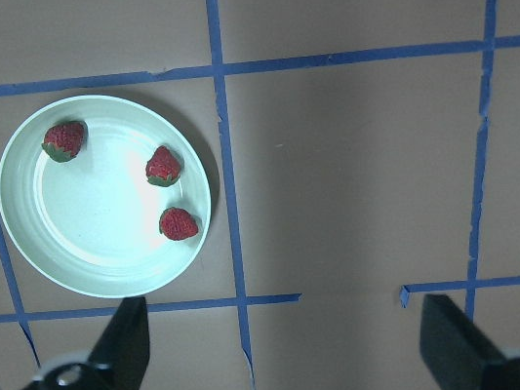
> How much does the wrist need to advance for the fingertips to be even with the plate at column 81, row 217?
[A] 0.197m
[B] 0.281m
B
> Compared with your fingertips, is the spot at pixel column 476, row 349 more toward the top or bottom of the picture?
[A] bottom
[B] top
A
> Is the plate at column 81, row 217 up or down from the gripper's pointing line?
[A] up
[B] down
B
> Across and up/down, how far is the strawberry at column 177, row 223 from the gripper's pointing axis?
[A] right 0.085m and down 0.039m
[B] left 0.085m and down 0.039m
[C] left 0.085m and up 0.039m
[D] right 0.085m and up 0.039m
B
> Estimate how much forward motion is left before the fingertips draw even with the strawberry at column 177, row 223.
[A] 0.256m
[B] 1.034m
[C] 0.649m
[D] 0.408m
A
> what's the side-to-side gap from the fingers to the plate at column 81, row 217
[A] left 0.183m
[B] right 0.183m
A
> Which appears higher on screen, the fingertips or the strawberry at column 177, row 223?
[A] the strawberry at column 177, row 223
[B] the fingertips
A
